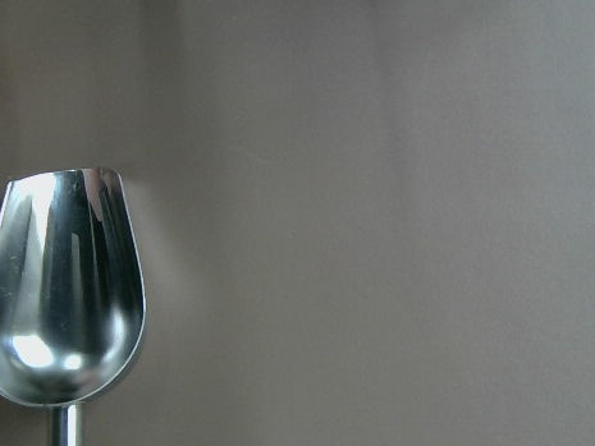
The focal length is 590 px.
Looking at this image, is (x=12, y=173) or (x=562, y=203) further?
(x=12, y=173)

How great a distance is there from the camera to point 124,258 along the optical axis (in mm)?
376

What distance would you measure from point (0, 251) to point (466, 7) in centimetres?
33.4

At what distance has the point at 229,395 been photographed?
37.0cm

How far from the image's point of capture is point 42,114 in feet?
1.326

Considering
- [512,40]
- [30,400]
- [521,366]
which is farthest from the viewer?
[512,40]

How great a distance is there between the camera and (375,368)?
0.366 metres

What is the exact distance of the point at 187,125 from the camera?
397mm

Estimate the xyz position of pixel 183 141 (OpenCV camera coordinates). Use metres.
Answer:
(-0.074, -0.053, 0.395)

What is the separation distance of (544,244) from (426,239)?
0.076 meters

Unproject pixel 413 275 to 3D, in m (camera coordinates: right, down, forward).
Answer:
(0.074, 0.034, 0.373)

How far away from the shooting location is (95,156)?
398 mm

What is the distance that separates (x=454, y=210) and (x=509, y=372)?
0.356ft

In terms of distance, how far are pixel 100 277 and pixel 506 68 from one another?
0.293m

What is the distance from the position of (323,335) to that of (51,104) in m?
0.234

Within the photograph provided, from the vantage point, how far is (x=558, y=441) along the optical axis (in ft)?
1.155

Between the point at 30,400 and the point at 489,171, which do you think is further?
the point at 489,171

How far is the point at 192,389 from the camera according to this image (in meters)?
0.372

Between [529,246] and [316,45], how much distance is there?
0.192 meters

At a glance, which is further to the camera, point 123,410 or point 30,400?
point 123,410

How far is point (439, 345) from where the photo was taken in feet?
1.198

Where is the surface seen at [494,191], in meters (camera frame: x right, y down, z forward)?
(0.128, -0.021, 0.377)

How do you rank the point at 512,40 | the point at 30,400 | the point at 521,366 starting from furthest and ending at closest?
the point at 512,40 > the point at 521,366 > the point at 30,400
